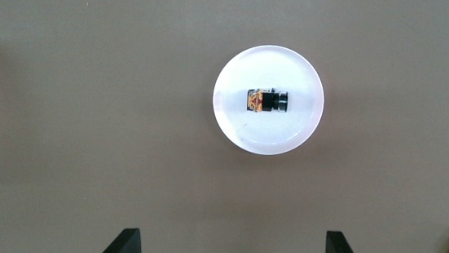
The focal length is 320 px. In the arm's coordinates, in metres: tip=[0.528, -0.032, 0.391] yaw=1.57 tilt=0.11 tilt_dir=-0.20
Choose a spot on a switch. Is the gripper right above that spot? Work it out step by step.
Switch: pixel (266, 101)
Going straight down, the gripper lands at: (253, 111)
Error right in the picture ≈ 0.022 m
Error up in the picture ≈ 0.016 m
Picture right, in the arm's axes = (cos(yaw), sin(yaw)) = (cos(1.57), sin(1.57)) = (0.001, 1.000)
Picture up, in the arm's axes = (-sin(yaw), cos(yaw)) = (-1.000, 0.001)
Move = error right × picture right + error up × picture up = 0.022 × (0.001, 1.000) + 0.016 × (-1.000, 0.001) = (-0.016, 0.022) m
Goal = tip + move = (0.528, -0.032) + (-0.016, 0.022) = (0.512, -0.010) m
Distance to move = √((-0.016)² + 0.022²) = 0.027 m
Lined up (within 0.02 m)? 0.027 ≥ 0.02, so no
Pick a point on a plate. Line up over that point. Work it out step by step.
Plate: pixel (239, 130)
Going straight down, the gripper lands at: (253, 111)
Error right in the picture ≈ -0.025 m
Error up in the picture ≈ -0.040 m
Picture right, in the arm's axes = (cos(yaw), sin(yaw)) = (cos(1.57), sin(1.57)) = (0.001, 1.000)
Picture up, in the arm's axes = (-sin(yaw), cos(yaw)) = (-1.000, 0.001)
Move = error right × picture right + error up × picture up = -0.025 × (0.001, 1.000) + (-0.040) × (-1.000, 0.001) = (0.040, -0.025) m
Goal = tip + move = (0.528, -0.032) + (0.040, -0.025) = (0.568, -0.057) m
Distance to move = √(0.040² + (-0.025)²) = 0.047 m
Lined up before the move (within 0.02 m)? 0.047 ≥ 0.02, so no
